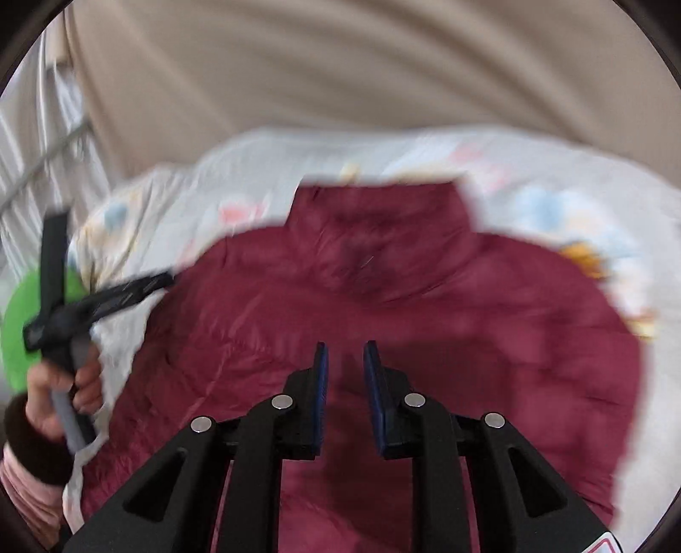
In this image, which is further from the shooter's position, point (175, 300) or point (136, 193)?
point (136, 193)

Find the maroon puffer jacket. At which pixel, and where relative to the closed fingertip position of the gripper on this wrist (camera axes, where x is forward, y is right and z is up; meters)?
[383, 306], offset (0.079, 0.036, 0.016)

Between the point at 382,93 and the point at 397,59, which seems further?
the point at 382,93

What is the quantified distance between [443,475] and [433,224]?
19.9 cm

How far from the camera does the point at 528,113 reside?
0.745ft

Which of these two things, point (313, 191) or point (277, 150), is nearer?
point (313, 191)

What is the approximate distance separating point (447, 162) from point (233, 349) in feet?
1.07

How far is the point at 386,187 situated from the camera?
0.823 feet

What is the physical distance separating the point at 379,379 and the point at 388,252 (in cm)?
14.6

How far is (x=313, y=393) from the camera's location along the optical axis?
0.09 meters

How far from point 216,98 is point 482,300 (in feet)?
1.74

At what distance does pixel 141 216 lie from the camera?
491 mm

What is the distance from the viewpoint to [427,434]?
0.199 ft

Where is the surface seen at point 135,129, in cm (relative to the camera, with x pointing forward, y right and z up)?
(45.0, -53.0, 39.8)

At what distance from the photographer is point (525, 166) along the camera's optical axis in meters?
0.24

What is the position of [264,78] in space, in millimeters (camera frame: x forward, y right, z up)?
(315, -116, 325)

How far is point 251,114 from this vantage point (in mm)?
397

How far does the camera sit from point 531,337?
0.475 feet
